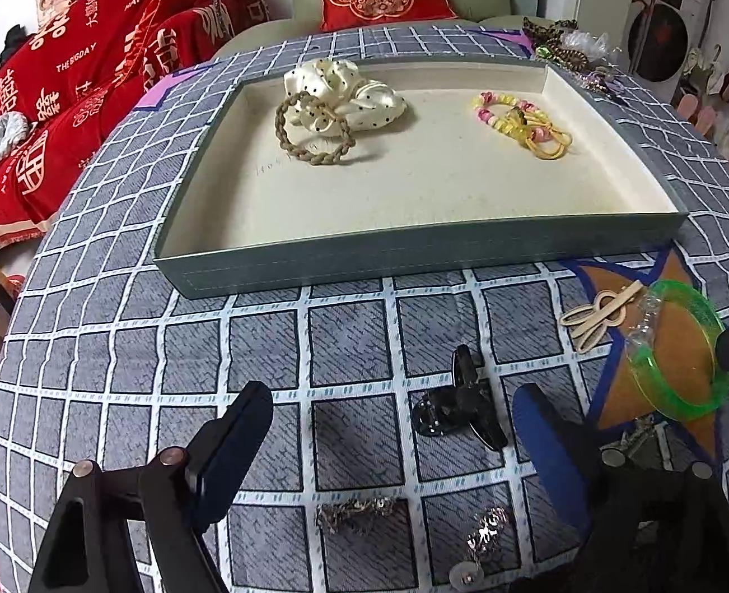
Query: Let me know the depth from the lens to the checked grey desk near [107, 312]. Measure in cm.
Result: around 17.4 cm
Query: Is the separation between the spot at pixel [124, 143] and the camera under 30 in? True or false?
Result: true
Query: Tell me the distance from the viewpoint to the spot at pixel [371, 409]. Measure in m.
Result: around 0.134 m
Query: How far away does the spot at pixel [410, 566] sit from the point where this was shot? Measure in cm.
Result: around 9.9 cm
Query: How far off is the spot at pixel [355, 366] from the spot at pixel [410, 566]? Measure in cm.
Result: around 8.6 cm
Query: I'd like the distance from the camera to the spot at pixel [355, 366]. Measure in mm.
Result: around 144 mm
